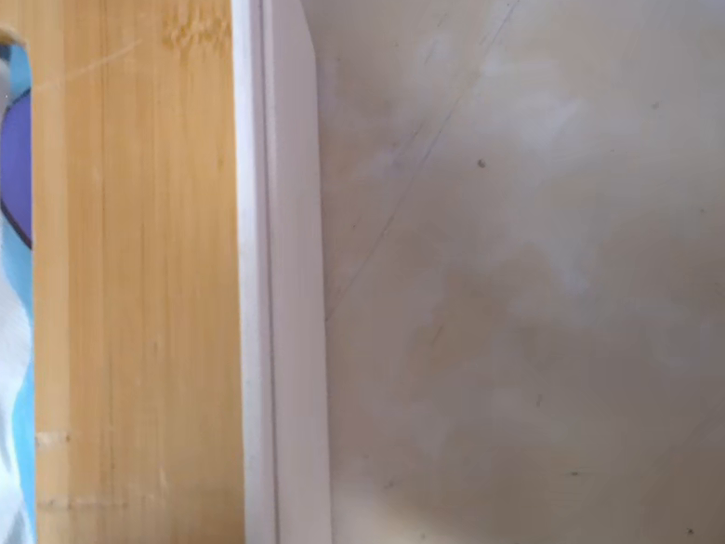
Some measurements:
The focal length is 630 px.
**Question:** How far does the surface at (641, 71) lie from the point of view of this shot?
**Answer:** 18.0 cm

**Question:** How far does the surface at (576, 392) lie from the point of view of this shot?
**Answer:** 16.6 cm

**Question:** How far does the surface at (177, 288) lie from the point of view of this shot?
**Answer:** 10.6 cm

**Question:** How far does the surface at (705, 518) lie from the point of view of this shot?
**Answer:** 15.9 cm

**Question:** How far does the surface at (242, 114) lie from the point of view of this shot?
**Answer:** 11.1 cm

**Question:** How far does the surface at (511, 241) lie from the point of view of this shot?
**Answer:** 17.4 cm

